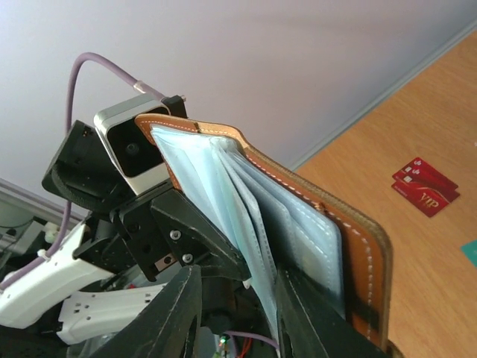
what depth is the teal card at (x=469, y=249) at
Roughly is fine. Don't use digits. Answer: Fifteen inches.
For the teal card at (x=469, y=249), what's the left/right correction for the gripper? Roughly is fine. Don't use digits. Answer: Right by twelve inches.
